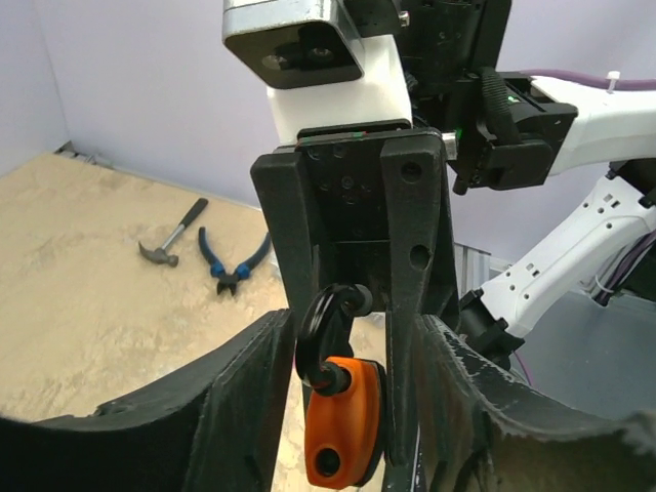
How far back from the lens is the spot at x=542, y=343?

roughly 663 millimetres

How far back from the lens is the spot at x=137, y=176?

roughly 844 millimetres

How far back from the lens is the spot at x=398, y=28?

roughly 166 millimetres

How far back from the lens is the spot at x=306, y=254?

roughly 184 millimetres

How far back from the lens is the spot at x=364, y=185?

roughly 184 millimetres

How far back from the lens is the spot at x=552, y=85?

roughly 298 millimetres

